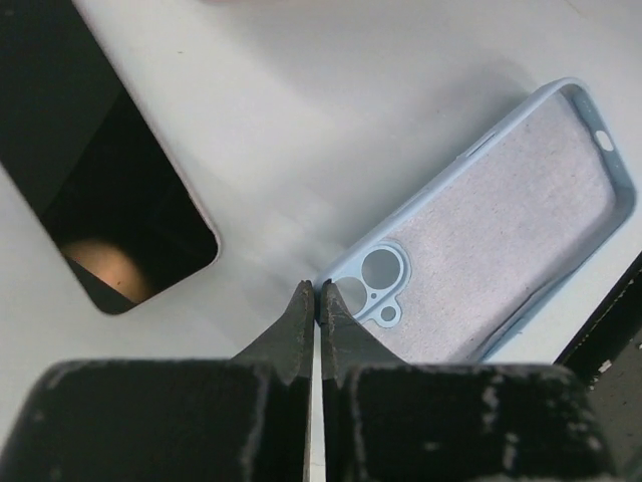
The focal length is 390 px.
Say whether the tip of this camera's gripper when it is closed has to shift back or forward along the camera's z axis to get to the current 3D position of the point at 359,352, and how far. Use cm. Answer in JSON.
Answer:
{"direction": "back", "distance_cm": 6.7}

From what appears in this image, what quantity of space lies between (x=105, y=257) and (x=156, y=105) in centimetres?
7.5

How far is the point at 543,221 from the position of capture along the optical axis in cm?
18.9

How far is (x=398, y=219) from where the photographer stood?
0.181 metres

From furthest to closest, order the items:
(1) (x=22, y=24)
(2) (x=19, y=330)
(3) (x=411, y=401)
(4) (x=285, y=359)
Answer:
(2) (x=19, y=330) > (1) (x=22, y=24) > (4) (x=285, y=359) > (3) (x=411, y=401)

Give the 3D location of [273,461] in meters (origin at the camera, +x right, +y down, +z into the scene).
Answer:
(-0.006, 0.023, 0.042)

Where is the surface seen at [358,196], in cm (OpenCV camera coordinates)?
(1.6, -2.3, 18.9)

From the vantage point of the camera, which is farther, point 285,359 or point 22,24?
point 22,24

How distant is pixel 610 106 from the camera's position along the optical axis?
0.615 ft

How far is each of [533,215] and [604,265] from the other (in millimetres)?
49

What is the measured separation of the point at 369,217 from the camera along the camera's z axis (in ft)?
0.626

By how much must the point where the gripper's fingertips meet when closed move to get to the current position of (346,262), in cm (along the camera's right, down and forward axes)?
(1.2, -1.0, 2.5)

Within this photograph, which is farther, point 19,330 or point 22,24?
point 19,330

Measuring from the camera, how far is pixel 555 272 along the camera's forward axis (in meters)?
0.193

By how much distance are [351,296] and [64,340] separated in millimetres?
146

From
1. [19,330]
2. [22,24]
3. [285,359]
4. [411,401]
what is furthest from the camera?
[19,330]

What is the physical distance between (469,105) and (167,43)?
0.476ft

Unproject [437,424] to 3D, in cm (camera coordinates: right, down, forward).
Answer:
(0.9, 1.4, 3.1)

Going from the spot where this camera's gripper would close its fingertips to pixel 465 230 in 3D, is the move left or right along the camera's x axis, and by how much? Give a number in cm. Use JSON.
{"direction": "right", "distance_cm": 6.9}

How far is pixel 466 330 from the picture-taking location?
19.4cm

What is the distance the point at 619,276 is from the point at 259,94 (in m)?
0.201

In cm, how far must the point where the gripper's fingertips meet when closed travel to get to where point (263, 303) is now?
5.5

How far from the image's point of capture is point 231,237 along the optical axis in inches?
7.51

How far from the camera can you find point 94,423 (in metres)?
0.031

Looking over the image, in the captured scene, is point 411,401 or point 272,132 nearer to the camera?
point 411,401

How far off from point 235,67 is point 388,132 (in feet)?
0.256

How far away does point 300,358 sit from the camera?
79 mm
